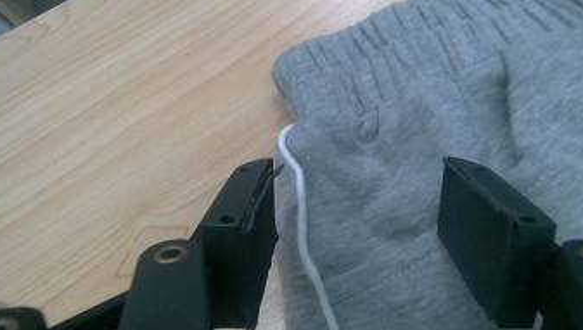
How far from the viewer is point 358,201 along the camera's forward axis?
0.11 metres

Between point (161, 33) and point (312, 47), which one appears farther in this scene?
point (161, 33)

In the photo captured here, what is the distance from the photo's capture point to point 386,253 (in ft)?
0.31

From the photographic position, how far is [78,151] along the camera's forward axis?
7.10 inches

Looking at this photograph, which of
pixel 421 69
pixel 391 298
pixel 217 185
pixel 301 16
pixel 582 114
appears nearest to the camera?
pixel 391 298

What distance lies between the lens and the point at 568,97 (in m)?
0.11

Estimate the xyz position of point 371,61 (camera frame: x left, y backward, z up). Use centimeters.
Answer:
(-3.1, -14.3, 4.0)

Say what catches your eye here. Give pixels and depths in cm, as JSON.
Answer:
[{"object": "white drawstring", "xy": [301, 209], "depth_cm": 10.8}, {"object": "gathered waistband", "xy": [400, 54], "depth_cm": 13.9}]

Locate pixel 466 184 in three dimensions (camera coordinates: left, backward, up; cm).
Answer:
(-3.9, -8.1, -0.4)

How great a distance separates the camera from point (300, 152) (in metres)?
0.12

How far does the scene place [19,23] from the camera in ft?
3.84

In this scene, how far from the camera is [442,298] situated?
0.08m

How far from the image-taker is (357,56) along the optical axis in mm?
148

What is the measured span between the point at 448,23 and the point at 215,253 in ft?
0.41

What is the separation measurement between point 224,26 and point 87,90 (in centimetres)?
7.7

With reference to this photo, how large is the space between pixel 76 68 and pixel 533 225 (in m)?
0.22

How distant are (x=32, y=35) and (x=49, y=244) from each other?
14.3 cm

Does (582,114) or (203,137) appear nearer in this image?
(582,114)
